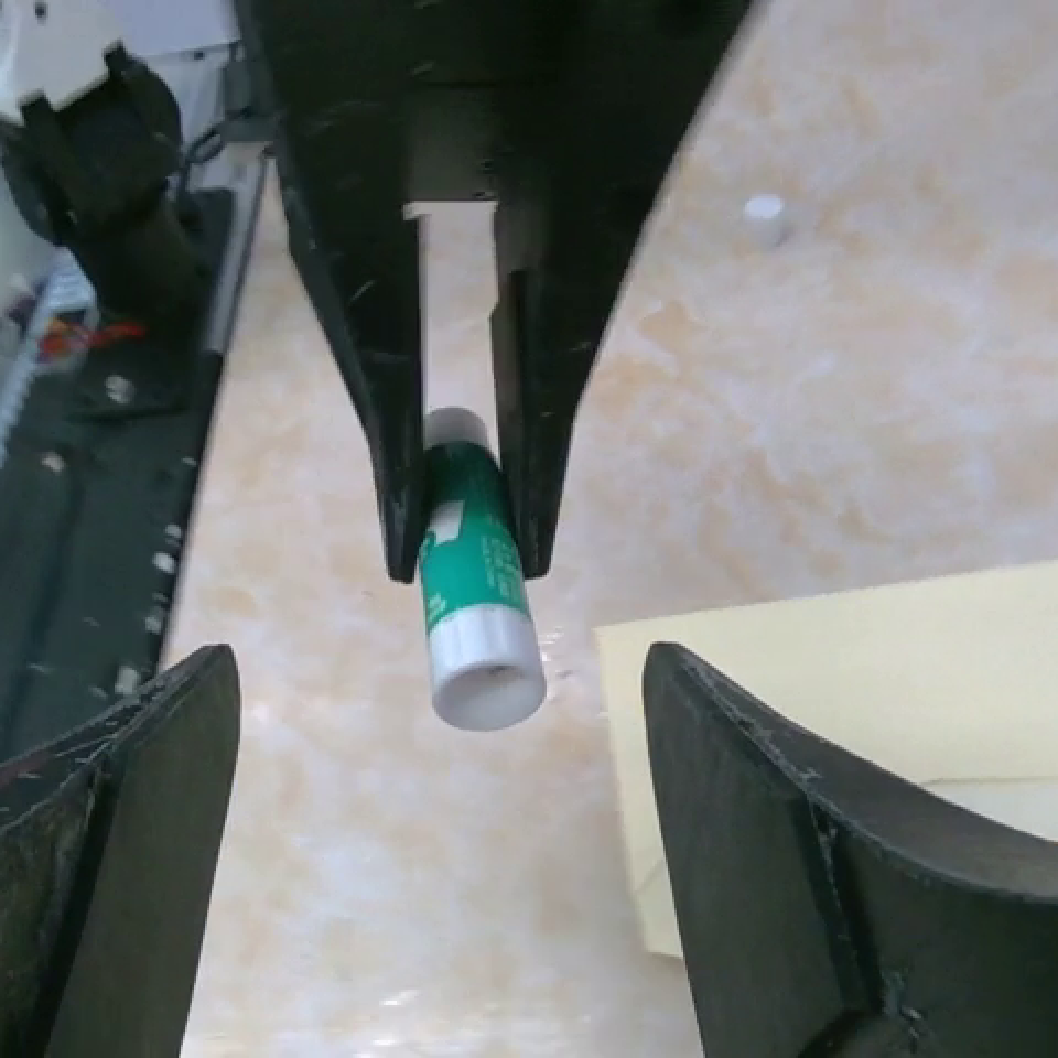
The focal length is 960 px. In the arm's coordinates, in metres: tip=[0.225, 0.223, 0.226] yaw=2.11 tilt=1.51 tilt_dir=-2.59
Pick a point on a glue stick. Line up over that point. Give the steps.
Glue stick: at (483, 638)
Going straight down, the gripper lands at: (458, 699)
Error right in the picture: about 0.005 m
Error up in the picture: about 0.007 m
Picture right, in the arm's axes = (cos(yaw), sin(yaw)) = (cos(2.11), sin(2.11)) = (-0.513, 0.858)
Picture up, in the arm's axes = (-sin(yaw), cos(yaw)) = (-0.858, -0.513)
Move = error right * picture right + error up * picture up = 0.005 * (-0.513, 0.858) + 0.007 * (-0.858, -0.513) = (-0.009, 0.001) m
Goal = tip + move = (0.225, 0.223) + (-0.009, 0.001) = (0.216, 0.224) m
Length of the move = sqrt((-0.009)^2 + 0.001^2) = 0.009 m
Lined up to begin with (within 0.02 m)? 0.009 < 0.02, so yes
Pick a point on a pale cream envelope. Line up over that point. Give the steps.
Pale cream envelope: at (1034, 673)
Going straight down, the gripper lands at: (458, 699)
Error right in the picture: about 0.172 m
Error up in the picture: about 0.094 m
Picture right, in the arm's axes = (cos(yaw), sin(yaw)) = (cos(2.11), sin(2.11)) = (-0.513, 0.858)
Picture up, in the arm's axes = (-sin(yaw), cos(yaw)) = (-0.858, -0.513)
Move = error right * picture right + error up * picture up = 0.172 * (-0.513, 0.858) + 0.094 * (-0.858, -0.513) = (-0.169, 0.099) m
Goal = tip + move = (0.225, 0.223) + (-0.169, 0.099) = (0.056, 0.322) m
Length of the move = sqrt((-0.169)^2 + 0.099^2) = 0.196 m
Lined up to begin with (within 0.02 m)? 0.196 >= 0.02, so no
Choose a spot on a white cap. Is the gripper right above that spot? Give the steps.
White cap: at (768, 221)
Going straight down, the gripper lands at: (458, 699)
Error right in the picture: about 0.126 m
Error up in the picture: about 0.369 m
Picture right, in the arm's axes = (cos(yaw), sin(yaw)) = (cos(2.11), sin(2.11)) = (-0.513, 0.858)
Picture up, in the arm's axes = (-sin(yaw), cos(yaw)) = (-0.858, -0.513)
Move = error right * picture right + error up * picture up = 0.126 * (-0.513, 0.858) + 0.369 * (-0.858, -0.513) = (-0.381, -0.081) m
Goal = tip + move = (0.225, 0.223) + (-0.381, -0.081) = (-0.156, 0.142) m
Length of the move = sqrt((-0.381)^2 + (-0.081)^2) = 0.390 m
Lined up (within 0.02 m)? 0.390 >= 0.02, so no
